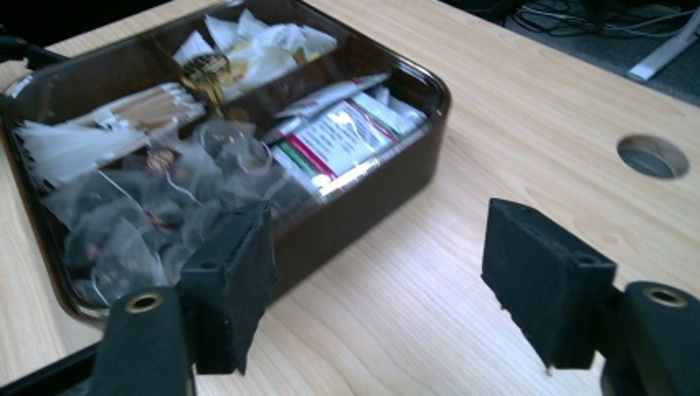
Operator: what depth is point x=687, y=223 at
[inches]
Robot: around 10 inches
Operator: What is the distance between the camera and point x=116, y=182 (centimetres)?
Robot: around 22 centimetres
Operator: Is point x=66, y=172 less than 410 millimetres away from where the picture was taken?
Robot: yes
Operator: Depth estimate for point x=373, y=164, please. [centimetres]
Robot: around 21 centimetres
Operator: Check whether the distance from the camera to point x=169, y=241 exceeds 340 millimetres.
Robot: no
